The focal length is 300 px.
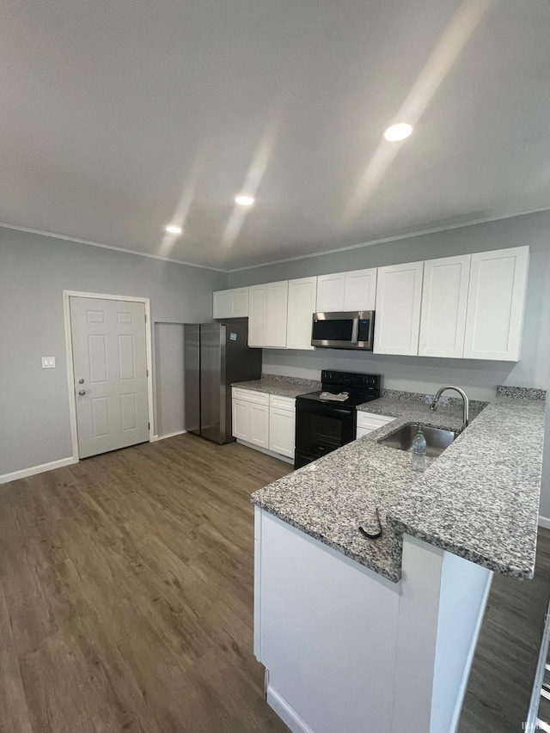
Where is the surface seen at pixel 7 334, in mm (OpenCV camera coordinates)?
(-2732, -325, 3076)

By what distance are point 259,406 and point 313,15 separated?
11.1ft

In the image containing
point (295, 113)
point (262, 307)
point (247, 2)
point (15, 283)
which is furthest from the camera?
point (262, 307)

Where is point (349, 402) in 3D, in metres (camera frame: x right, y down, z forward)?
(0.77, 0.38, 3.14)

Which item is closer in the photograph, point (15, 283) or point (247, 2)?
point (247, 2)

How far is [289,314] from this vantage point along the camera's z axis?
3.84 metres

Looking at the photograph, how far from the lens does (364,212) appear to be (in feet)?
8.57

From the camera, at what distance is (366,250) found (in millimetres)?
3529

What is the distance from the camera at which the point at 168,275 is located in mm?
4328

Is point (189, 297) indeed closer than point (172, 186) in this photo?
No

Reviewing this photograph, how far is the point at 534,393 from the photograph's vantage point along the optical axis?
8.39 ft

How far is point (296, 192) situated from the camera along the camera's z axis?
224 centimetres

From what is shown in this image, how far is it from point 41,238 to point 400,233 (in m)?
3.81

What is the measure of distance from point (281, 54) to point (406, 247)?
2496 mm

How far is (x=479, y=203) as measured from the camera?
238 cm

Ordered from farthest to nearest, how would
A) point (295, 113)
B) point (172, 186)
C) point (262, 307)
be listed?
point (262, 307) > point (172, 186) > point (295, 113)

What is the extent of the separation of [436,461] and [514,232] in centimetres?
251

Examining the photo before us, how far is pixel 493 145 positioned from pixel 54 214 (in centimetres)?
337

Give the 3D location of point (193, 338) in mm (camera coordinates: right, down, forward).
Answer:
(-1202, -420, 4461)

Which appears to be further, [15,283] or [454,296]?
[15,283]

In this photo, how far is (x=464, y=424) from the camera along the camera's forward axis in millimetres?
2113

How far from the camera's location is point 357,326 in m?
3.17

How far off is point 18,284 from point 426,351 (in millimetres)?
4118
